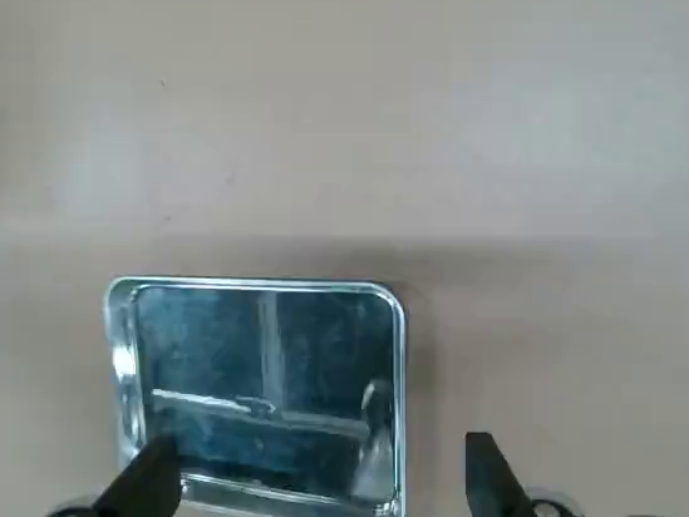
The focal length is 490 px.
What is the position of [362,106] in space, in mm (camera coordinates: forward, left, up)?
(362, -13, 113)

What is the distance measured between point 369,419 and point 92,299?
285 millimetres

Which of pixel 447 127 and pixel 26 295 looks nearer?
pixel 447 127

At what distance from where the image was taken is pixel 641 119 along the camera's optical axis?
1.017ft

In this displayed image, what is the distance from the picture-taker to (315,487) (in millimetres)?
411

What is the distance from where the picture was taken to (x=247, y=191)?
1.311 feet

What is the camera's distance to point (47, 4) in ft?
1.42

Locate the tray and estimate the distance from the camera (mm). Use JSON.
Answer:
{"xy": [257, 388], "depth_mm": 413}

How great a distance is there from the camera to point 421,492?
1.281 ft

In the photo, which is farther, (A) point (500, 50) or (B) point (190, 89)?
(B) point (190, 89)

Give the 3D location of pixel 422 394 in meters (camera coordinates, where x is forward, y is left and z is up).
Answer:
(0.379, -0.061, -0.107)

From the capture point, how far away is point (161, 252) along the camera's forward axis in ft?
1.42

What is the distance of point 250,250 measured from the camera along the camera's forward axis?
0.41 metres

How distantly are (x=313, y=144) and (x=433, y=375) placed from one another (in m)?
0.20

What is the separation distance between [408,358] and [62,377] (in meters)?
0.35

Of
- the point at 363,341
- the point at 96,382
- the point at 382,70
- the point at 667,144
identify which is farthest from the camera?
the point at 96,382

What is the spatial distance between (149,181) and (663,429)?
44.4 cm

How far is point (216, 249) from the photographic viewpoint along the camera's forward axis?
16.38 inches
